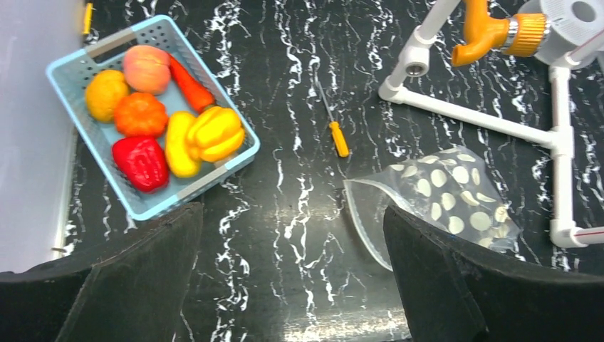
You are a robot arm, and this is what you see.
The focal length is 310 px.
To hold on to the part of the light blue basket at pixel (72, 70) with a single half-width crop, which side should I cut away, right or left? right
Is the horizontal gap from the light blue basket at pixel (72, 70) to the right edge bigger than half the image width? yes
